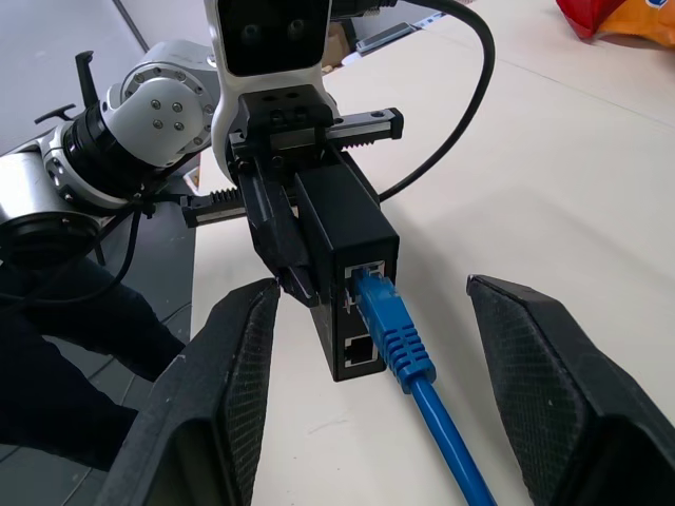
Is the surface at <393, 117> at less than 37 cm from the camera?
Yes
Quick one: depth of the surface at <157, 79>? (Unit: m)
0.221
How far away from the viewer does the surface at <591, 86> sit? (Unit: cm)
36.4
